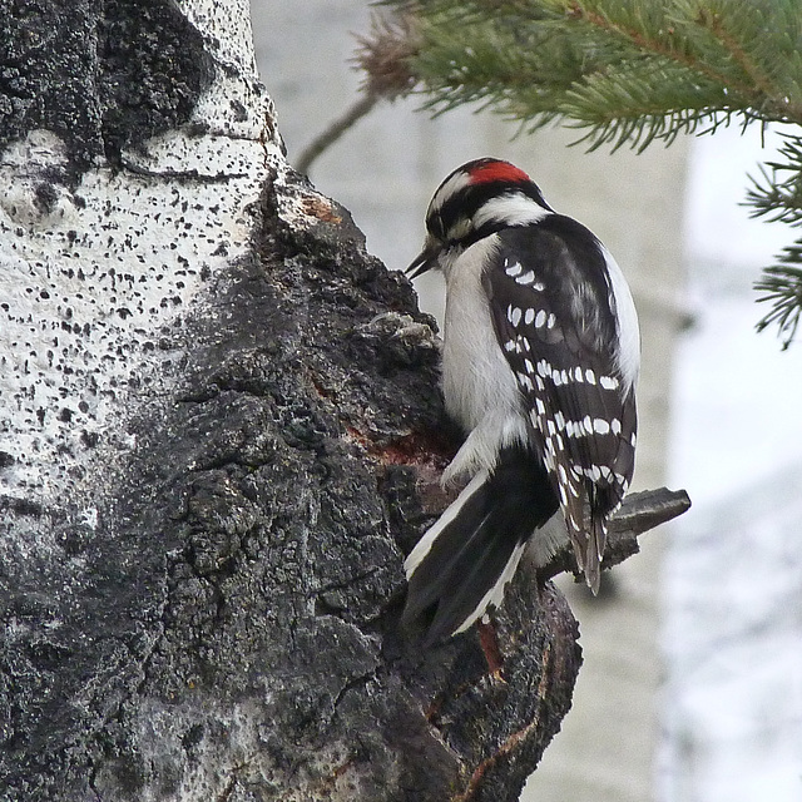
From where this photo was taken, how far away is the spot at (386, 603)? Round it. Tell me briefly. 16 in.
I need to know: is the spot at (193, 92) over 7 in from the camera? Answer yes or no. Yes.
Nearer to camera: the spot at (562, 382), or the spot at (653, 466)? Tell me briefly. The spot at (562, 382) is the nearer one.
The spot at (193, 92) is how far from the spot at (562, 382)? Round it. Tell me briefly. 5 in or so.
i need the depth for the bird
Round it. Tell me briefly. The camera is 18 in from the bird.
Please compute the straight-line distance between the bird located at (523, 391) and the spot at (386, 603). Round it. Tell me briefly. They're about 4 in apart.
